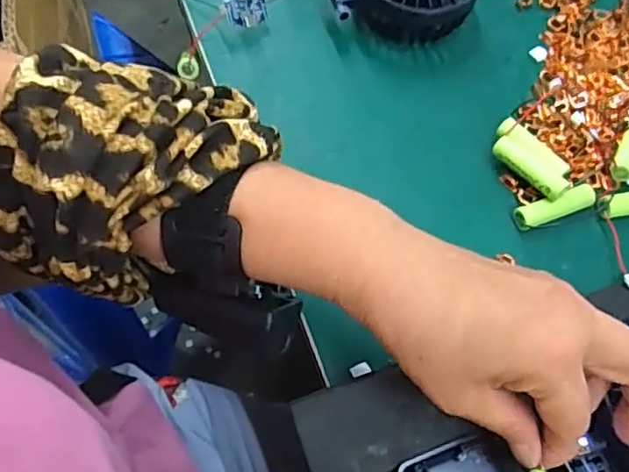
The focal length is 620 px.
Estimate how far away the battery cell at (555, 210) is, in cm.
37.6
